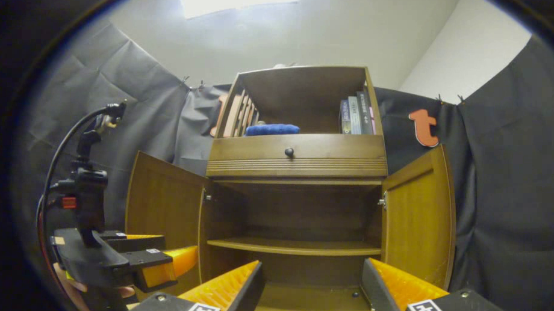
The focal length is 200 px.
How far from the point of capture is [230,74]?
2246 millimetres

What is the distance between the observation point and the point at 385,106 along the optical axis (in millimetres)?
984

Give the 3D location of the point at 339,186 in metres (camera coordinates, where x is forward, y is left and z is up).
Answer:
(0.517, -0.176, -0.097)

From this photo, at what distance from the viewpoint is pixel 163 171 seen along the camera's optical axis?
43.9 centimetres

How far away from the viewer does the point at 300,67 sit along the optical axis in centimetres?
77.3

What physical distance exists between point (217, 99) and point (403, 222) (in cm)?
123.4

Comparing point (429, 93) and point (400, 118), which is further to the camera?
point (429, 93)

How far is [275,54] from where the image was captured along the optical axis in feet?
6.453

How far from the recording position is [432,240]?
7.59 inches

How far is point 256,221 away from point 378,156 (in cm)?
61.4

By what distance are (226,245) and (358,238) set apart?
1.807 ft

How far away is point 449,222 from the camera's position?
0.531 ft

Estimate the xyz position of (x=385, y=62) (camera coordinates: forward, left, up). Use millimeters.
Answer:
(1901, -1256, 1406)

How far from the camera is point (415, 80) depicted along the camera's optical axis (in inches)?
69.25

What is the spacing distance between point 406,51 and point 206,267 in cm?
282.5

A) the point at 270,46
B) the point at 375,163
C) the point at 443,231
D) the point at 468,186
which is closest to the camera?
the point at 443,231

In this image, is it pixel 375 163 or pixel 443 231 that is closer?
pixel 443 231

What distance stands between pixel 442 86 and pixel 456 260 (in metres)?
1.676

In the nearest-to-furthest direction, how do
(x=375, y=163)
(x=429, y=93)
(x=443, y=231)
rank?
(x=443, y=231) < (x=375, y=163) < (x=429, y=93)

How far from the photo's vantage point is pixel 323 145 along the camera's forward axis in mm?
535

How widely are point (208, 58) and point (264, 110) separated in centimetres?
156.7

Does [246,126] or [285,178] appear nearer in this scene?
[285,178]

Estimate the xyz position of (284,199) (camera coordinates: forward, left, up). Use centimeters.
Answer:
(84.0, -3.1, -22.2)
